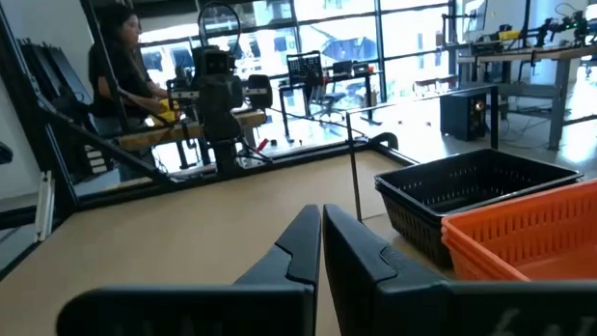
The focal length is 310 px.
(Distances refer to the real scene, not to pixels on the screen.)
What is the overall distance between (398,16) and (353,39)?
612 mm

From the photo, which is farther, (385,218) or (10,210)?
(10,210)

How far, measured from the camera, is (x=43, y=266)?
489mm

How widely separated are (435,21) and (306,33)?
5.288 ft

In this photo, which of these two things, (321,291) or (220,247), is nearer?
(321,291)

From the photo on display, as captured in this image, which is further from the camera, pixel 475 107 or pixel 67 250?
pixel 475 107

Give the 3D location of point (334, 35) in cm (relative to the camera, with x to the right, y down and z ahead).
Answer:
(44.1, -163.5, 391.7)

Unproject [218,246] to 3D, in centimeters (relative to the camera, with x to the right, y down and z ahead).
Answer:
(-11.7, 11.5, 46.3)

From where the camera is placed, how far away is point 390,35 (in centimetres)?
393.4

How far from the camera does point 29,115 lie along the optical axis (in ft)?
2.11

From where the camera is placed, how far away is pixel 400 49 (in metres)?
3.96

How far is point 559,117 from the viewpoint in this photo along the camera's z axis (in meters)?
2.71

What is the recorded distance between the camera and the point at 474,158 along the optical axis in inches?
14.62

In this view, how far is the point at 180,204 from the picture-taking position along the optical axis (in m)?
0.64

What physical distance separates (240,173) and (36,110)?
43.2 centimetres

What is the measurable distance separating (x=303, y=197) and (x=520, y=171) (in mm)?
340

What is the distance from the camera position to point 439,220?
0.26 metres
